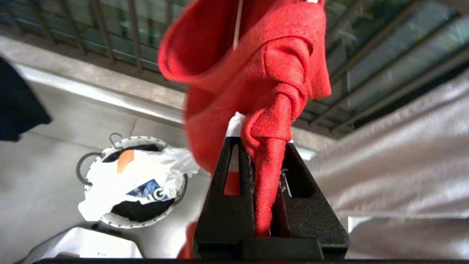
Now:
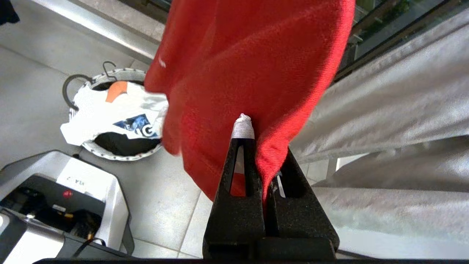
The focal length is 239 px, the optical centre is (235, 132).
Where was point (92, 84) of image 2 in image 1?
[102, 158]
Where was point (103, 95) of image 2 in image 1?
[114, 167]
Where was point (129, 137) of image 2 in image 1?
[142, 202]
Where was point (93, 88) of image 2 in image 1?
[103, 160]
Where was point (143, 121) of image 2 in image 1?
[153, 186]
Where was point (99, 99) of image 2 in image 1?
[110, 171]
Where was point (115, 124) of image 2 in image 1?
[128, 193]
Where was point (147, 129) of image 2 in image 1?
[158, 192]
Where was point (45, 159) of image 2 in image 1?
[68, 237]
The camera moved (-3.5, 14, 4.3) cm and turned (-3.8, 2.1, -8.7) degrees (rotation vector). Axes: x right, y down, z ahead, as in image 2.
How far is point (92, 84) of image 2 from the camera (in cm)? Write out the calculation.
Same point in image 1: (102, 158)
Lens distortion: small
With the camera's turn undone = (102, 158) rotated by (3.8, -2.1, 8.7) degrees = (89, 121)
Disparity in y = 121 - 84 = 37 px
Pixels from centre = 121 - 132 = -11 px
Depth = (focal length * move down - pixels from centre * move ahead) / disparity = (239 * 14 - (-11) * 4.3) / 37 = (3346 - (-47.3)) / 37 = 3393.3 / 37 = 91.7 cm
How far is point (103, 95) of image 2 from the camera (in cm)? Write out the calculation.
Same point in image 1: (114, 167)
Lens distortion: small
With the camera's turn undone = (114, 167) rotated by (3.8, -2.1, 8.7) degrees = (101, 132)
Disparity in y = 132 - 95 = 37 px
Pixels from centre = 132 - 132 = 0 px
Depth = (focal length * move down - pixels from centre * move ahead) / disparity = (239 * 14 - 0 * 4.3) / 37 = (3346 - 0) / 37 = 3346 / 37 = 90.4 cm
